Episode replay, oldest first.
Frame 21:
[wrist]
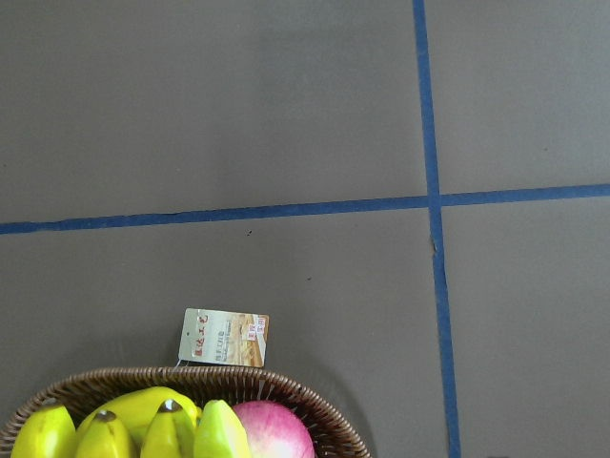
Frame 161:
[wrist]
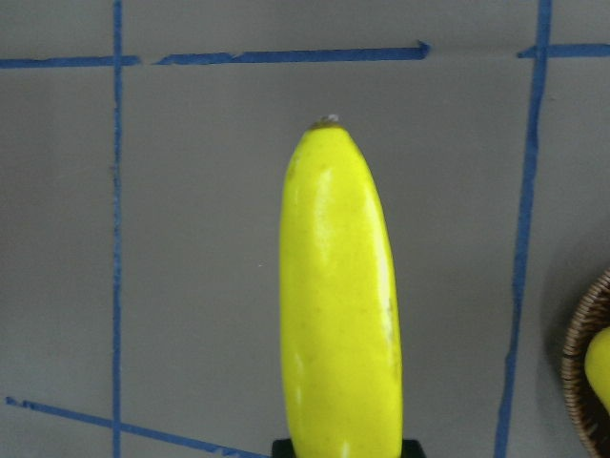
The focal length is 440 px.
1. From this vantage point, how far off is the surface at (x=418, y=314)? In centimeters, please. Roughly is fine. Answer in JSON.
{"result_cm": 40}
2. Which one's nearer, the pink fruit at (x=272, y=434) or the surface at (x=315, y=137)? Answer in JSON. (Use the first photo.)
{"result": "pink fruit at (x=272, y=434)"}
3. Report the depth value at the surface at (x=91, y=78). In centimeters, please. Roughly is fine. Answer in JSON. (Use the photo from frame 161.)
{"result_cm": 46}
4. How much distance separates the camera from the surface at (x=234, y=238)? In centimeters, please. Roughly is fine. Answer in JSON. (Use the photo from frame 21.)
{"result_cm": 38}
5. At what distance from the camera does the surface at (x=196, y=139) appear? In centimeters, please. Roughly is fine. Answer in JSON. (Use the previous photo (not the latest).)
{"result_cm": 39}
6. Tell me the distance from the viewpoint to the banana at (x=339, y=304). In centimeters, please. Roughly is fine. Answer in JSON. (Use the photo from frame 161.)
{"result_cm": 13}
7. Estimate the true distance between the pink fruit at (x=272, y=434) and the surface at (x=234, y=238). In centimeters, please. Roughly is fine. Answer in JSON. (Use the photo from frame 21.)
{"result_cm": 16}
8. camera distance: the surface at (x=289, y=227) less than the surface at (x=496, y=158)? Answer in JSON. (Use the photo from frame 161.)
{"result": true}
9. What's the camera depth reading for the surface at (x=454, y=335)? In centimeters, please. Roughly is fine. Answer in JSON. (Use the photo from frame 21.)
{"result_cm": 36}
